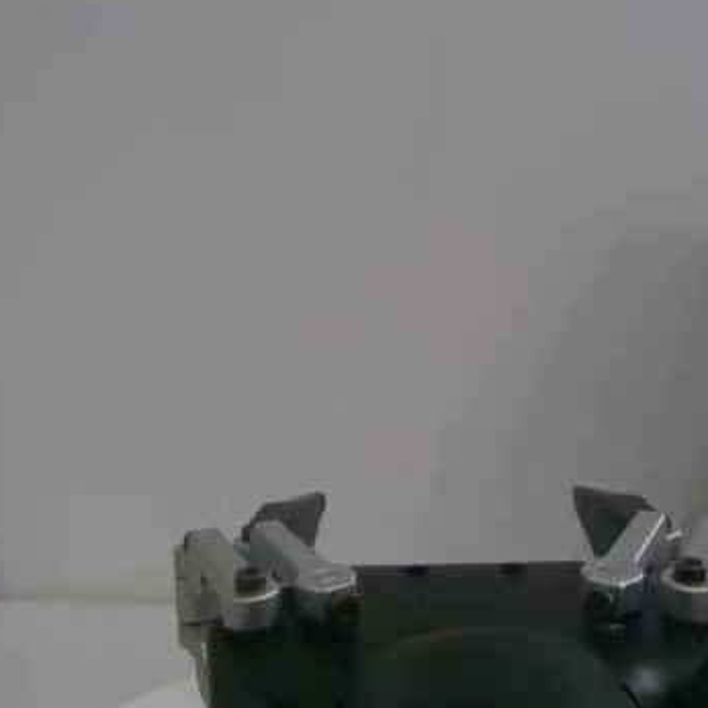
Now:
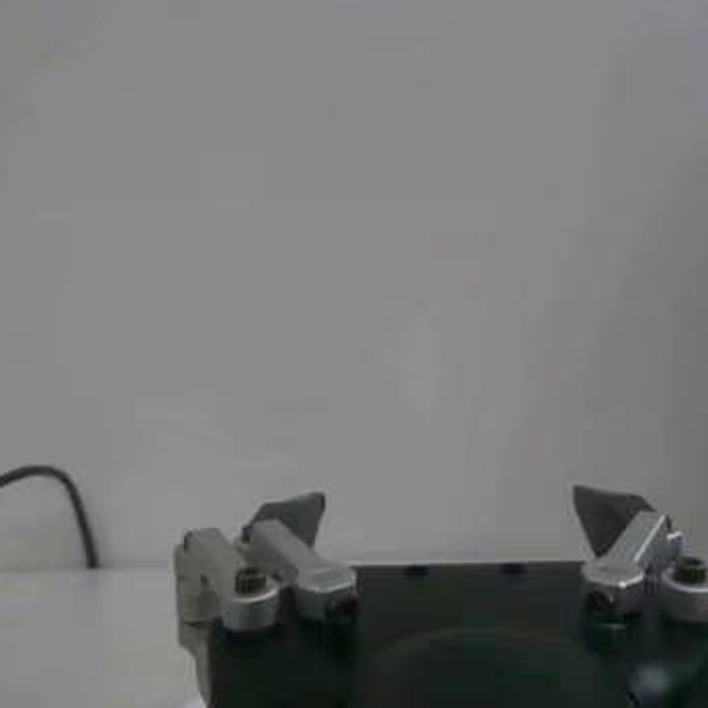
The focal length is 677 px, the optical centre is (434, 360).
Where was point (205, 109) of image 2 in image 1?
[158, 136]
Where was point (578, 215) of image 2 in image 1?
[511, 279]
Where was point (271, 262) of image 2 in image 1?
[207, 293]
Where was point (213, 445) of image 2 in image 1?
[124, 472]
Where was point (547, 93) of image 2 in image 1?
[491, 162]
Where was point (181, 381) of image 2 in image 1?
[98, 403]
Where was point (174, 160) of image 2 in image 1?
[120, 181]
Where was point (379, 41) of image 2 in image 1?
[337, 95]
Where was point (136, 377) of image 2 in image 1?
[50, 395]
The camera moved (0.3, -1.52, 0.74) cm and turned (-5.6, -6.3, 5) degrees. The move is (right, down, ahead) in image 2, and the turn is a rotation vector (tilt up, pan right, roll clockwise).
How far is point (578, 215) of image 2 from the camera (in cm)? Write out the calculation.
In image 1: (511, 279)
Lens distortion: small
Corrected for the turn = (511, 279) rotated by (5.6, 6.3, -5) degrees = (579, 199)
Disparity in y = 199 - 215 = -16 px
Pixels from centre = 199 - 360 = -161 px
Depth = (focal length * move down - pixels from centre * move ahead) / disparity = (677 * (-1.52) - (-161) * 0.74) / (-16) = (-1029.04 - (-119.14)) / (-16) = -909.9 / (-16) = 56.9 cm
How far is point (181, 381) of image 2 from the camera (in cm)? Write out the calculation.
In image 1: (98, 403)
Lens distortion: small
Corrected for the turn = (98, 403) rotated by (5.6, 6.3, -5) degrees = (189, 361)
Disparity in y = 361 - 381 = -20 px
Pixels from centre = 361 - 360 = 1 px
Depth = (focal length * move down - pixels from centre * move ahead) / disparity = (677 * (-1.52) - 1 * 0.74) / (-20) = (-1029.04 - 0.74) / (-20) = -1029.78 / (-20) = 51.5 cm
